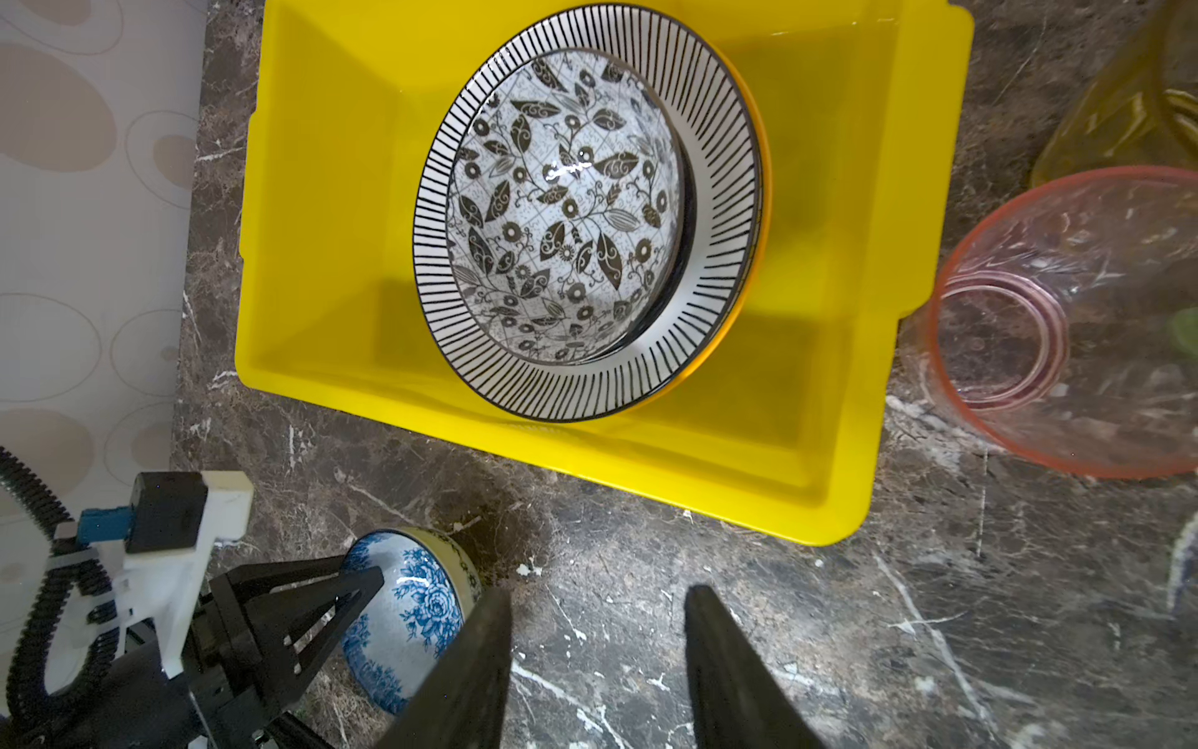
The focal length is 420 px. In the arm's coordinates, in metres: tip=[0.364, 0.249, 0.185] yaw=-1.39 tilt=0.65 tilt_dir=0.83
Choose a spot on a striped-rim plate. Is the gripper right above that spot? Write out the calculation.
Striped-rim plate: at (719, 259)
Going straight down, the gripper lands at: (714, 469)
Gap right in the image: about 0.013 m
Gap up in the image: about 0.102 m
Image right, in the arm's axes = (cos(yaw), sin(yaw)) = (cos(-1.39), sin(-1.39)) = (0.180, -0.984)
Image up, in the arm's axes = (-sin(yaw), cos(yaw)) = (0.984, 0.180)
Move = gap right * image right + gap up * image up = 0.013 * (0.180, -0.984) + 0.102 * (0.984, 0.180) = (0.103, 0.006) m
Goal = tip + move = (0.364, 0.249) + (0.103, 0.006) = (0.467, 0.255) m
Distance to move = sqrt(0.103^2 + 0.006^2) = 0.103 m
Lined up (within 0.02 m)? 0.103 >= 0.02, so no
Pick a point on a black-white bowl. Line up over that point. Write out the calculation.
Black-white bowl: at (563, 208)
Going straight down, the gripper lands at: (714, 469)
Gap right in the image: about -0.064 m
Gap up in the image: about 0.134 m
Image right, in the arm's axes = (cos(yaw), sin(yaw)) = (cos(-1.39), sin(-1.39)) = (0.180, -0.984)
Image up, in the arm's axes = (-sin(yaw), cos(yaw)) = (0.984, 0.180)
Move = gap right * image right + gap up * image up = -0.064 * (0.180, -0.984) + 0.134 * (0.984, 0.180) = (0.120, 0.087) m
Goal = tip + move = (0.364, 0.249) + (0.120, 0.087) = (0.484, 0.336) m
Distance to move = sqrt(0.120^2 + 0.087^2) = 0.148 m
Lined up before the move (within 0.02 m)? 0.148 >= 0.02, so no
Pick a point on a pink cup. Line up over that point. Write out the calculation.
Pink cup: at (1069, 325)
Going straight down, the gripper lands at: (714, 469)
Gap right in the image: about 0.158 m
Gap up in the image: about 0.072 m
Image right, in the arm's axes = (cos(yaw), sin(yaw)) = (cos(-1.39), sin(-1.39)) = (0.180, -0.984)
Image up, in the arm's axes = (-sin(yaw), cos(yaw)) = (0.984, 0.180)
Move = gap right * image right + gap up * image up = 0.158 * (0.180, -0.984) + 0.072 * (0.984, 0.180) = (0.099, -0.143) m
Goal = tip + move = (0.364, 0.249) + (0.099, -0.143) = (0.463, 0.106) m
Distance to move = sqrt(0.099^2 + (-0.143)^2) = 0.174 m
Lined up before the move (within 0.02 m)? 0.174 >= 0.02, so no
